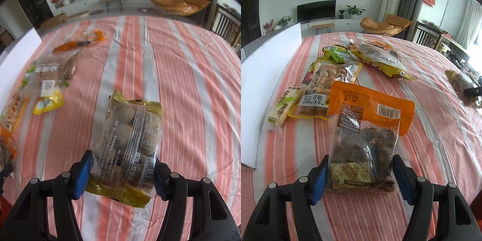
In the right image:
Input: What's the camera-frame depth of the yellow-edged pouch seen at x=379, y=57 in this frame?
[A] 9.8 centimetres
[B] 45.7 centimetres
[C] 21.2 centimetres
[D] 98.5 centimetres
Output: C
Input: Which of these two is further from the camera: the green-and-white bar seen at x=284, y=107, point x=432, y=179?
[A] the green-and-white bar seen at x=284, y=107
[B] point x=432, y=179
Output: A
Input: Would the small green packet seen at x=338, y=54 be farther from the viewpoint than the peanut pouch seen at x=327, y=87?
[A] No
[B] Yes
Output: B
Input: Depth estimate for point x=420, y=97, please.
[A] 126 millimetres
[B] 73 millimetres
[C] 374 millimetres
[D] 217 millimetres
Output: D
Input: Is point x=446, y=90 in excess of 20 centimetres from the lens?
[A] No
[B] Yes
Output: B
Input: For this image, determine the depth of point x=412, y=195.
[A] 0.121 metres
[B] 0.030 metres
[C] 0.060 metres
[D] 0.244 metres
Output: C
